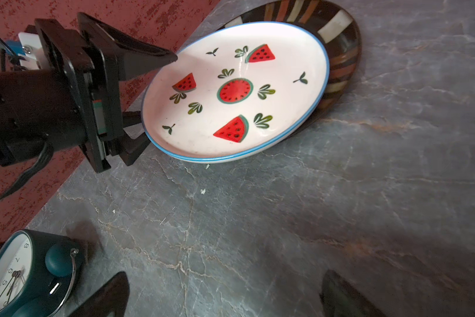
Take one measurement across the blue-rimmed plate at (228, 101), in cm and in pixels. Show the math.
Physical size ≈ 19.4 cm
Opposite edges: (146, 132), (326, 52)
Size in pixels = sqrt((326 - 146)^2 + (132 - 52)^2) = 197 px
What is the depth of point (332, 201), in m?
0.163
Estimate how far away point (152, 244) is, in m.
0.218
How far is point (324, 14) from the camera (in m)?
0.224
